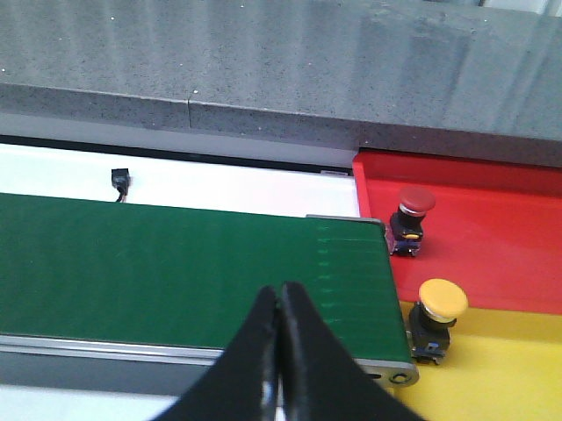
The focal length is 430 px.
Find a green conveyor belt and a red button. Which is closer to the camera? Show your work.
Green conveyor belt: pixel (97, 271), depth ≈ 35.4 cm
Red button: pixel (418, 199), depth ≈ 44.7 cm
Compare the depths: 35.4 < 44.7
Closer to the camera: green conveyor belt
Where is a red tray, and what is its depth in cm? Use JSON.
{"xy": [493, 228], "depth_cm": 53.5}
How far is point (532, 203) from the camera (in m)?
0.581
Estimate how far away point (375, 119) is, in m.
0.539
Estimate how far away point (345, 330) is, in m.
0.329
